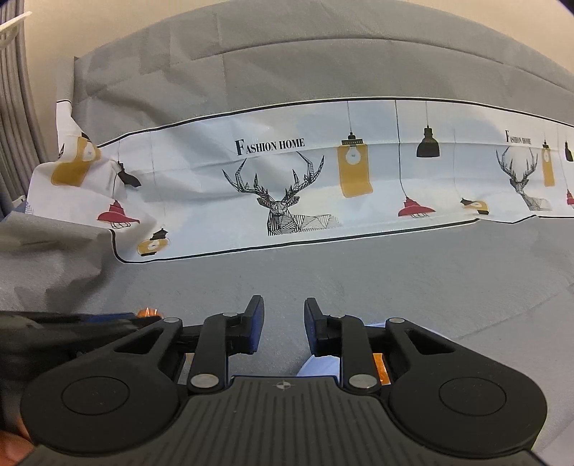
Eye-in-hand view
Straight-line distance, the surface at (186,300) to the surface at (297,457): 13 in.
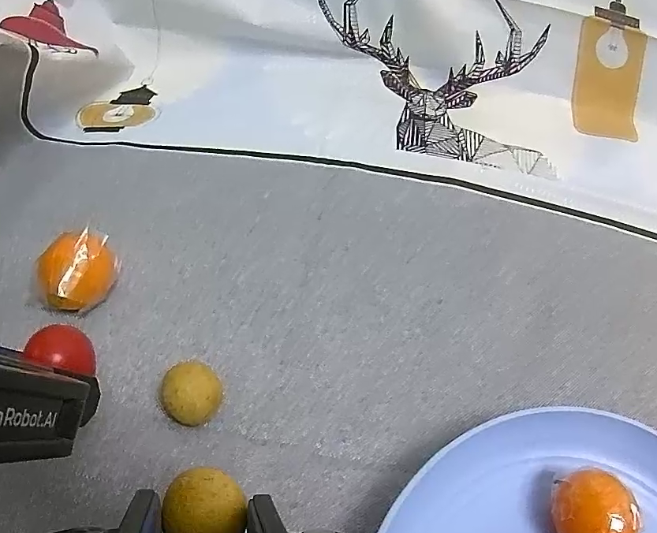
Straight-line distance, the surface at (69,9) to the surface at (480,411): 17 in.
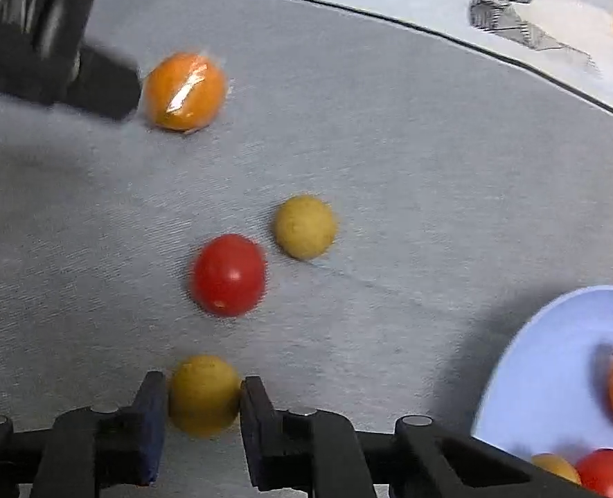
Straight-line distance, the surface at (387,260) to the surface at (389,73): 5 in.
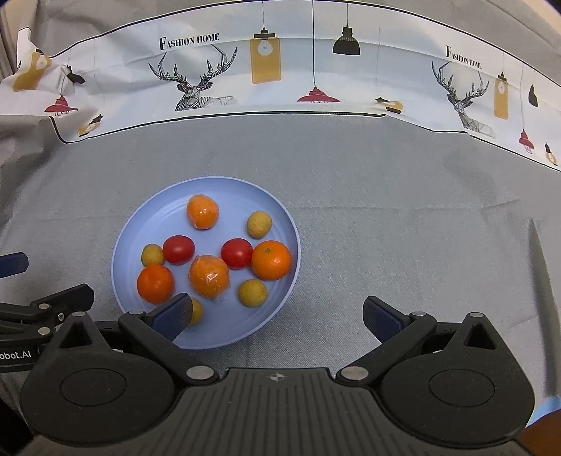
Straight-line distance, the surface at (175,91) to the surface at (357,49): 16 in.
